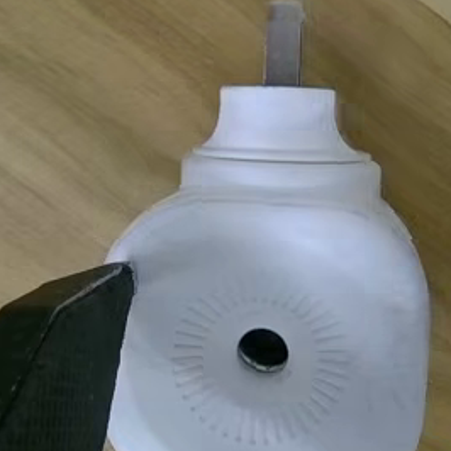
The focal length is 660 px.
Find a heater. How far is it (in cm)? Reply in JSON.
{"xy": [273, 356], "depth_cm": 10.5}
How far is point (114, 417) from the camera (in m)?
0.103
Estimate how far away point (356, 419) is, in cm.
10.3
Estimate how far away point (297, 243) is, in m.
0.098
